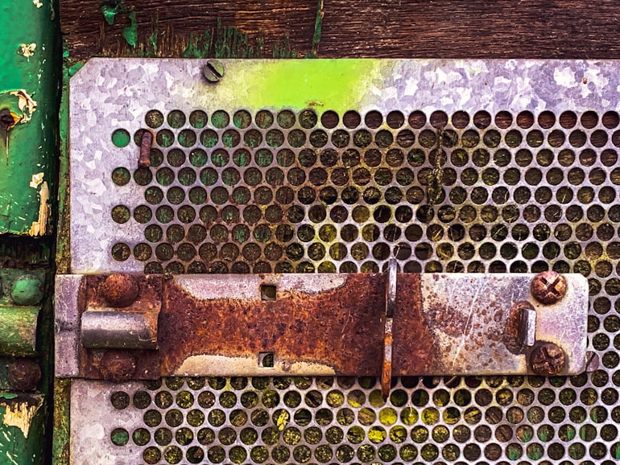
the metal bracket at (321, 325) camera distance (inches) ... 9.4
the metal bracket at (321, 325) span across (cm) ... 2.8
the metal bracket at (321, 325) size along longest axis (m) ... 0.150
